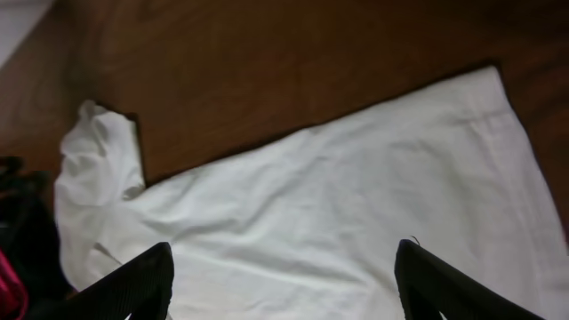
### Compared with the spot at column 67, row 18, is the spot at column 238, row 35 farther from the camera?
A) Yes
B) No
B

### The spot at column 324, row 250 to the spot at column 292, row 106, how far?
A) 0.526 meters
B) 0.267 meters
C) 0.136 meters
C

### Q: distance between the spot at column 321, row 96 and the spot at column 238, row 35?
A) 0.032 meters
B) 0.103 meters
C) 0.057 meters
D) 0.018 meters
B

